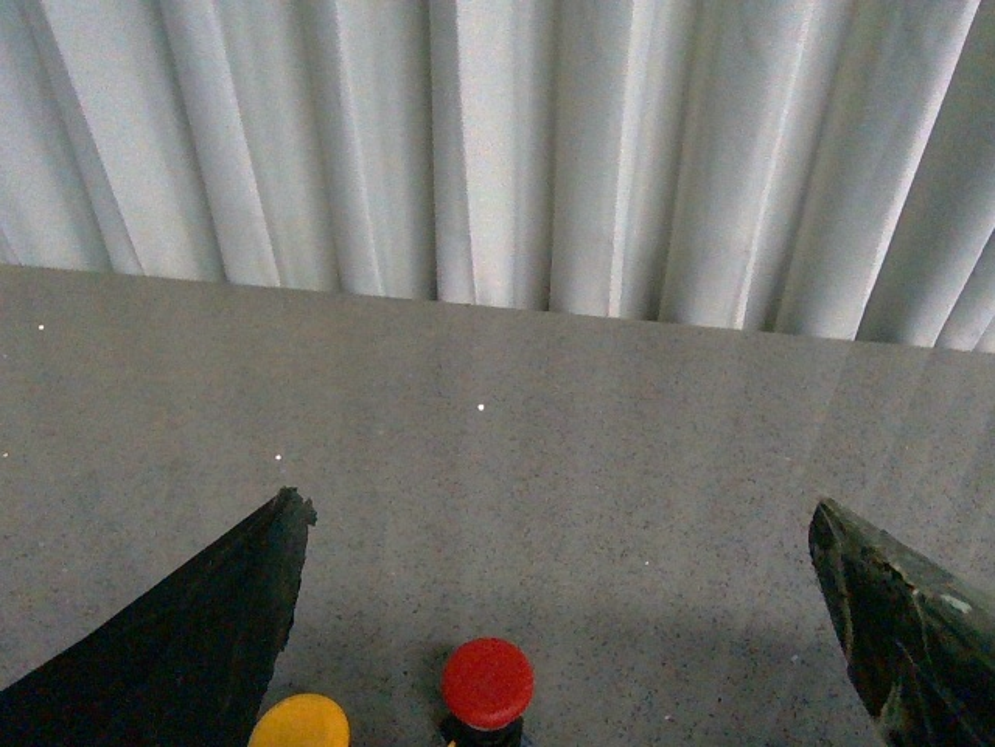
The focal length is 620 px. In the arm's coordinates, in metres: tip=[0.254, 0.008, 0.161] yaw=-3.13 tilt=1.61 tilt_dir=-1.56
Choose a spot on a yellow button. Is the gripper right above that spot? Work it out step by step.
Yellow button: at (299, 724)
Where the gripper would land: below the image
Offset right in the image ≈ -0.080 m
Offset up in the image ≈ 0.069 m
Image right, in the arm's axes = (cos(yaw), sin(yaw)) = (cos(-3.13), sin(-3.13)) = (-1.000, -0.012)
Image up, in the arm's axes = (-sin(yaw), cos(yaw)) = (0.012, -1.000)
Move = offset right × image right + offset up × image up = -0.080 × (-1.000, -0.012) + 0.069 × (0.012, -1.000) = (0.081, -0.068) m
Goal = tip + move = (0.254, 0.008) + (0.081, -0.068) = (0.335, -0.060) m
Distance to move = √(0.081² + (-0.068)²) = 0.106 m
Lined up (within 0.02 m)? 0.106 ≥ 0.02, so no
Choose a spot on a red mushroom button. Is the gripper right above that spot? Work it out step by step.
Red mushroom button: at (485, 685)
Where the gripper would land: below the image
Offset right in the image ≈ -0.008 m
Offset up in the image ≈ 0.084 m
Image right, in the arm's axes = (cos(yaw), sin(yaw)) = (cos(-3.13), sin(-3.13)) = (-1.000, -0.012)
Image up, in the arm's axes = (-sin(yaw), cos(yaw)) = (0.012, -1.000)
Move = offset right × image right + offset up × image up = -0.008 × (-1.000, -0.012) + 0.084 × (0.012, -1.000) = (0.009, -0.084) m
Goal = tip + move = (0.254, 0.008) + (0.009, -0.084) = (0.263, -0.076) m
Distance to move = √(0.009² + (-0.084)²) = 0.084 m
Lined up (within 0.02 m)? 0.084 ≥ 0.02, so no
